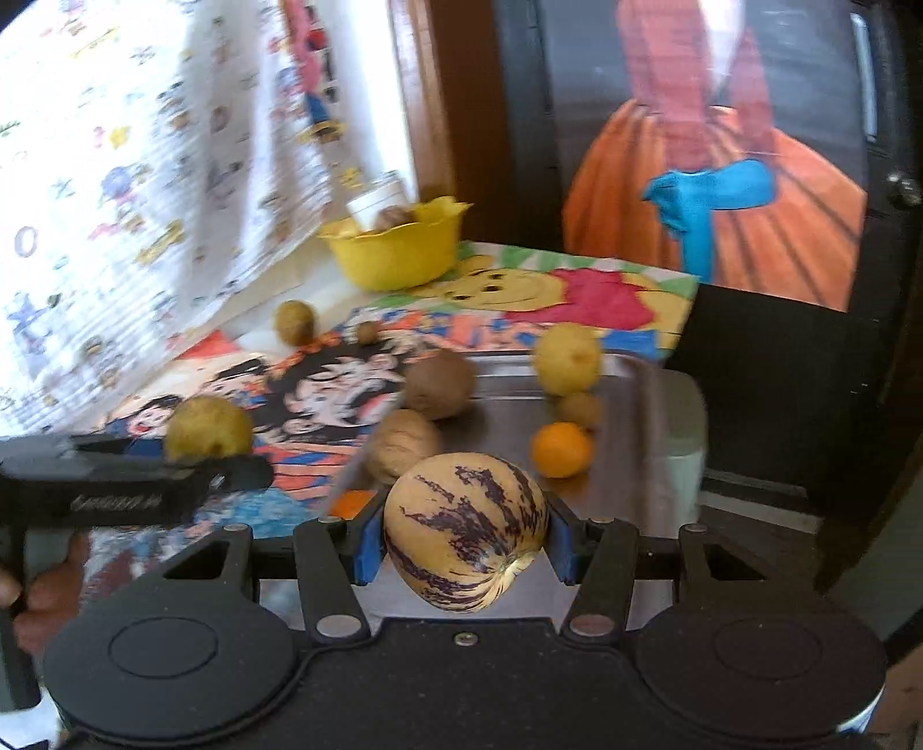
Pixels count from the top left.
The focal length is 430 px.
On the image's horizontal axis, does the metal tray at 626,485 fall left or right of the purple-striped melon?
right
Is the purple-striped melon wider than 2 inches across? Return a boolean.
false
Taking the cartoon-printed table cover at 312,404 as reference, does the yellow fruit at 569,352 lie to the right or left of it in the picture?
right
Assuming the yellow fruit at 569,352 stays put, should the purple-striped melon be carried down or up in the picture to reach it?
up
Is the yellow fruit at 569,352 less than 1.1 inches in width? Return a boolean.
false
Which way, closer to the camera or farther from it, must the purple-striped melon be carried to arrive at the metal tray at 626,485?
farther
If someone slid the yellow fruit at 569,352 over to the metal tray at 626,485, would it travel up or down in the frame?
down
The purple-striped melon won't move. To reach it, does the cartoon-printed table cover at 312,404 go up or down in the image?
down
